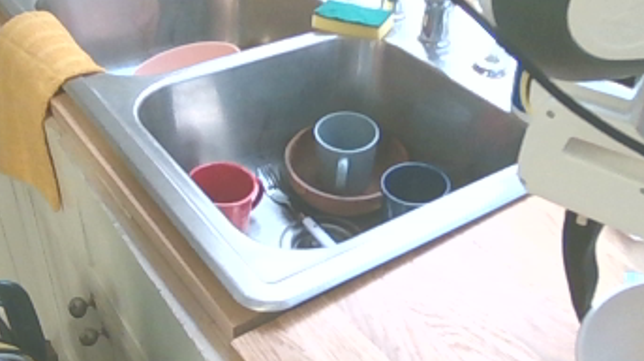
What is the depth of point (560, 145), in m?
0.429
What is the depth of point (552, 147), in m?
0.433
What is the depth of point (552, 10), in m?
0.280
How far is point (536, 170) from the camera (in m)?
0.449
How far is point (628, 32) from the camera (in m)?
0.283
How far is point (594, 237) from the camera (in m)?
0.453
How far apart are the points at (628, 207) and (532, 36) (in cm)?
17.3
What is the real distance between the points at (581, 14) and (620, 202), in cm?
17.6
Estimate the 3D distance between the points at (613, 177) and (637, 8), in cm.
16.0
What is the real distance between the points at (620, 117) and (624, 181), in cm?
3.8
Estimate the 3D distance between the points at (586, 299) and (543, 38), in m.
0.254
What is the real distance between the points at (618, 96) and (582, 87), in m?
0.020
